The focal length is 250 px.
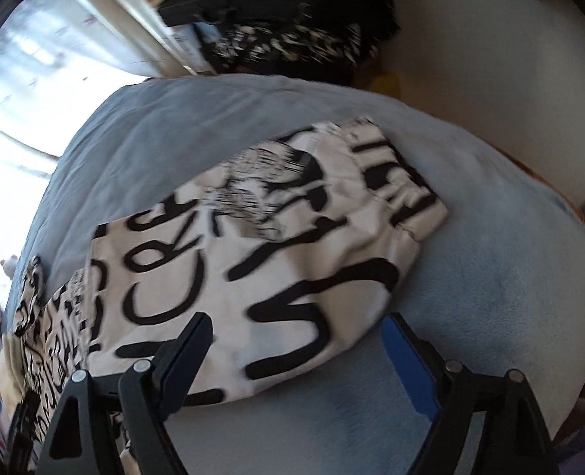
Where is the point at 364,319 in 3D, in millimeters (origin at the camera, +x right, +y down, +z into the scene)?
(41, 46, 131)

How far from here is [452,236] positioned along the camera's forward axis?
0.14 meters

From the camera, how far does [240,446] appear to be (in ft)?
0.39

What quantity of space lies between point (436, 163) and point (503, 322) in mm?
131

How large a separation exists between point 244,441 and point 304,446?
0.04m

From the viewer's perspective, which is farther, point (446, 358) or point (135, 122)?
point (135, 122)

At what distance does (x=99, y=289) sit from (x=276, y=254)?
21.1cm

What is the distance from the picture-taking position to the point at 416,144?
18.6 centimetres

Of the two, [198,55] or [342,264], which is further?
[198,55]

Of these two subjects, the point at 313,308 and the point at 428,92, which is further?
the point at 428,92

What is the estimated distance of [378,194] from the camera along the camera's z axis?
0.16 meters

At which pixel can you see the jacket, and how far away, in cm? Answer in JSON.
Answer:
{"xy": [276, 232], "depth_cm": 17.2}

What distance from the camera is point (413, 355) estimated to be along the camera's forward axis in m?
0.07

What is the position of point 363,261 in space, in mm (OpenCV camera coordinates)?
(42, 14, 144)

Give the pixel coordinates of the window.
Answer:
(10,111)

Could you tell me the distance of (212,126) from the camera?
10.79 inches

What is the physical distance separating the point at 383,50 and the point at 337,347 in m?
0.84

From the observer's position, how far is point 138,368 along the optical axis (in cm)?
6.2

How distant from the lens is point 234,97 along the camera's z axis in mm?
291
